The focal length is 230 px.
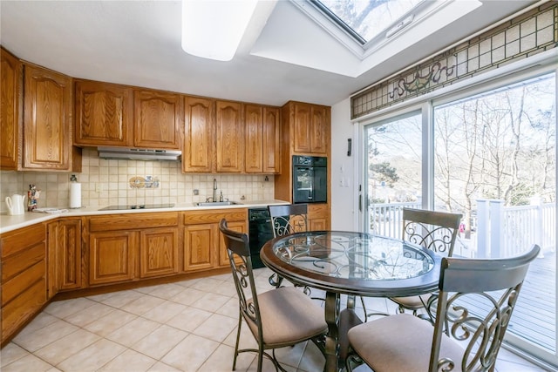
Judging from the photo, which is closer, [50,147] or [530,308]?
[530,308]

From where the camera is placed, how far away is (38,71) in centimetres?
229

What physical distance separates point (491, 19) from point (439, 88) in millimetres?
519

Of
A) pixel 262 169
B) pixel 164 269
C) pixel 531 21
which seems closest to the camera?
pixel 531 21

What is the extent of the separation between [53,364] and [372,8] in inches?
144

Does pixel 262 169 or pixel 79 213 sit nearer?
pixel 79 213

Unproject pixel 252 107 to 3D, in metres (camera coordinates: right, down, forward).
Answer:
(-0.39, -1.16, 3.43)

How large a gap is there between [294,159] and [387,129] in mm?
1266

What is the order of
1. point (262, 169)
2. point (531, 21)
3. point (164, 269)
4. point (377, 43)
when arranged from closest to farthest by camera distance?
1. point (531, 21)
2. point (377, 43)
3. point (164, 269)
4. point (262, 169)

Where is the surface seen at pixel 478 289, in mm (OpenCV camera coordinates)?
(621, 323, 725)

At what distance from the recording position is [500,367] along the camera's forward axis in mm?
1497

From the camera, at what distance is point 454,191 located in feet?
6.94

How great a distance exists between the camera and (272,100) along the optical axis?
11.0 feet

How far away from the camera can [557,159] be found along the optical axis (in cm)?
147

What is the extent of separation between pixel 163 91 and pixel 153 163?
948 millimetres

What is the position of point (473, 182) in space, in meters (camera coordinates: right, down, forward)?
(1.66, -0.03, 1.98)

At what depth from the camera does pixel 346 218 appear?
10.8 feet

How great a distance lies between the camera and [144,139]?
9.31 ft

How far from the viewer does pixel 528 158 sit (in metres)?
1.65

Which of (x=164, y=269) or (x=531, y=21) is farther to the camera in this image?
(x=164, y=269)

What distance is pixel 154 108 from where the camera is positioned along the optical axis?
2.90m

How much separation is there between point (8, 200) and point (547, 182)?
429 cm

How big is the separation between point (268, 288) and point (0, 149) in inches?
108
